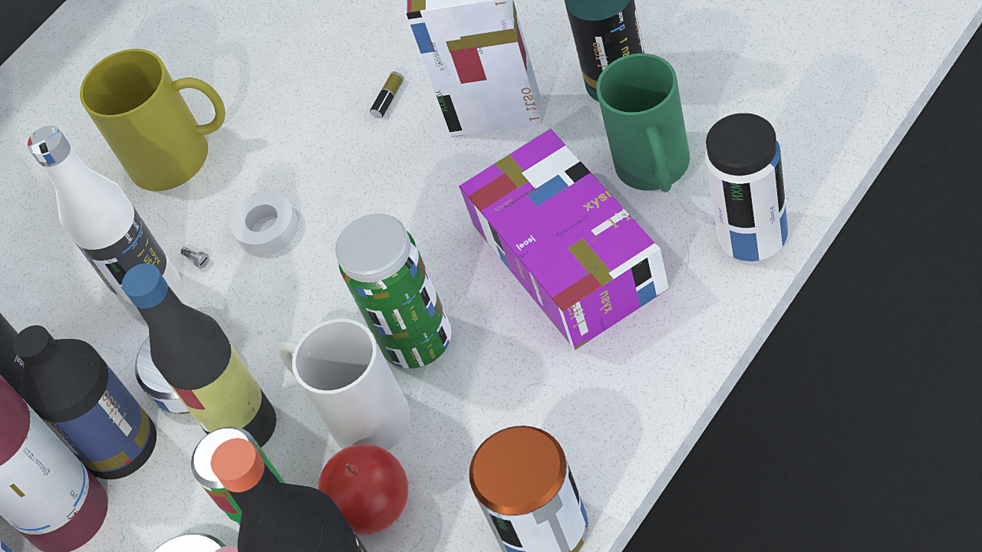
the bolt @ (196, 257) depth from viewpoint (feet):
4.8
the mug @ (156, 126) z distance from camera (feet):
4.8
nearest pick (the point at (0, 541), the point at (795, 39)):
point at (0, 541)
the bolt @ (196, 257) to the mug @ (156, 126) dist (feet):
0.4
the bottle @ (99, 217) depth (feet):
4.4
